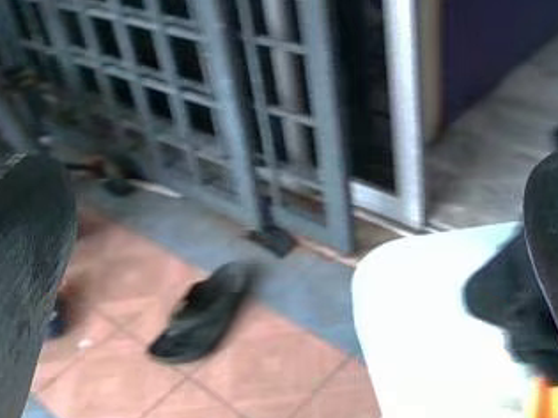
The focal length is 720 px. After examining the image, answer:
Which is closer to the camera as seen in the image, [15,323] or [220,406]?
[15,323]

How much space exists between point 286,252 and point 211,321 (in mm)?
203

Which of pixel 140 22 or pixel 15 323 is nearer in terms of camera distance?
pixel 15 323

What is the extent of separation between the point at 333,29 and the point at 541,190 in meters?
0.953

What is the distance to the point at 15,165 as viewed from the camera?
0.293ft

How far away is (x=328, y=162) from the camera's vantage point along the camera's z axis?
115.2cm

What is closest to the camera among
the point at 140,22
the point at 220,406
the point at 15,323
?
the point at 15,323

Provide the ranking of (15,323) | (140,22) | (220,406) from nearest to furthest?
1. (15,323)
2. (220,406)
3. (140,22)

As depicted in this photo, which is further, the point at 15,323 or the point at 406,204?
the point at 406,204

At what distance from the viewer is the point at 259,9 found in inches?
44.82

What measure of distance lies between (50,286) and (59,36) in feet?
5.028

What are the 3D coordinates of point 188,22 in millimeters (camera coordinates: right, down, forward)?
(-153, -320, 1212)

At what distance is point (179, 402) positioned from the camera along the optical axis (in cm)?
109.2

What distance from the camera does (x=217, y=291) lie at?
4.005 feet

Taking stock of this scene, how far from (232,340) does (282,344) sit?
0.081 metres

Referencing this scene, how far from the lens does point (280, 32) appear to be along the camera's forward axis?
111.9cm

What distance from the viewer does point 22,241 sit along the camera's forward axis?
0.266 ft

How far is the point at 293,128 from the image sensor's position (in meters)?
1.215

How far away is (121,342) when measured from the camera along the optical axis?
1.204 m

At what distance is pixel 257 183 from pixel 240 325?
0.254 meters

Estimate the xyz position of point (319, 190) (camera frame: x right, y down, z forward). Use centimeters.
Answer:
(6.9, -3.3, 121.8)

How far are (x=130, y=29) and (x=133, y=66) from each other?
0.241 feet

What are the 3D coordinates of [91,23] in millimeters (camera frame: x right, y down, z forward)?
(-375, -371, 1418)
